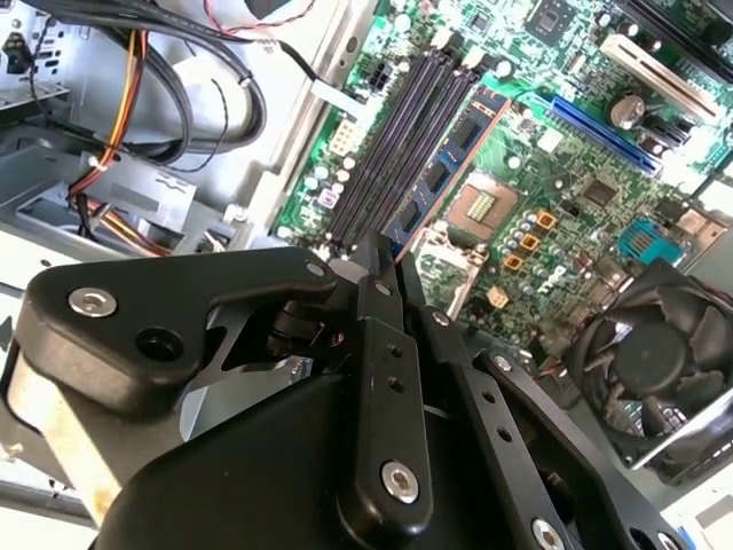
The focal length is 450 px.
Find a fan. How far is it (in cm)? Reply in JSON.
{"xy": [655, 355], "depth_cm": 25.4}
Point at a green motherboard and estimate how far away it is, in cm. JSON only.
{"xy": [558, 211], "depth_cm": 31.5}
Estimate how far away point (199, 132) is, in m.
0.292
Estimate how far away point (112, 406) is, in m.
0.064
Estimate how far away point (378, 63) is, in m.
0.263
